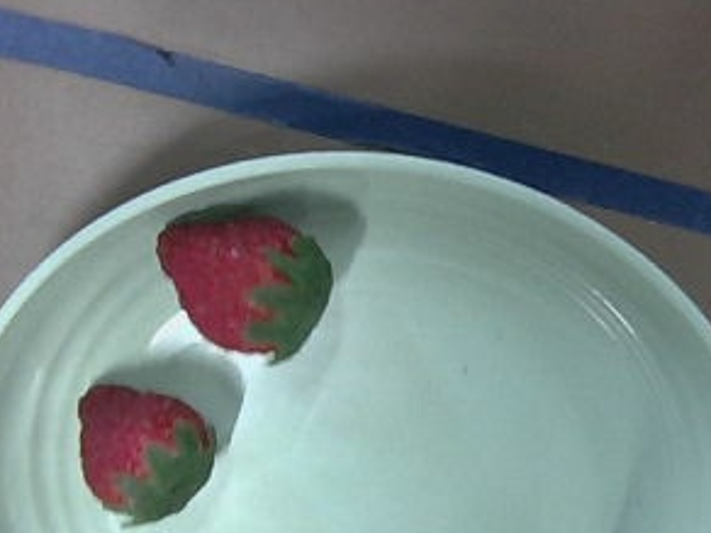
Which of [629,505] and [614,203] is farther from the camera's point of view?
[629,505]

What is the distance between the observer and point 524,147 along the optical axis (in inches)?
9.87

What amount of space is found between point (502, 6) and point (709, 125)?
2.03 inches

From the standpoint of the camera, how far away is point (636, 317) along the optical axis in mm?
247

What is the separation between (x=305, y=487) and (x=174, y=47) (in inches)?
4.35

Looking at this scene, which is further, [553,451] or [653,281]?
[553,451]

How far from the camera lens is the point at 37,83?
25.7 centimetres

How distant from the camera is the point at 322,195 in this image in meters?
0.242

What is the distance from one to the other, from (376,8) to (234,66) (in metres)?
0.033

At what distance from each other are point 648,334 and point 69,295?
0.419 ft

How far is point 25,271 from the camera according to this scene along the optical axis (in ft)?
0.904

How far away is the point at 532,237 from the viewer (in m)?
0.241

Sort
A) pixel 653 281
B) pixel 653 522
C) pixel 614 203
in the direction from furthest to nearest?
pixel 653 522, pixel 614 203, pixel 653 281

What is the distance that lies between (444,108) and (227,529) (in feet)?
0.399

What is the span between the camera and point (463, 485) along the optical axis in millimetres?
280

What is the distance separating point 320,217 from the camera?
0.813 feet

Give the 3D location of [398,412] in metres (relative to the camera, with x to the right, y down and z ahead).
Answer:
(0.010, 0.035, 0.274)

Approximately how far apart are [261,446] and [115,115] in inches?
3.37

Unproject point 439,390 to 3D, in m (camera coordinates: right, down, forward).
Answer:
(0.020, 0.030, 0.271)

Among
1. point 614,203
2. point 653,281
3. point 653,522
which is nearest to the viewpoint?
point 653,281

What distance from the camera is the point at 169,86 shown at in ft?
0.833

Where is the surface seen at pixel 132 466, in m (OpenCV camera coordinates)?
(-0.050, 0.045, 0.257)
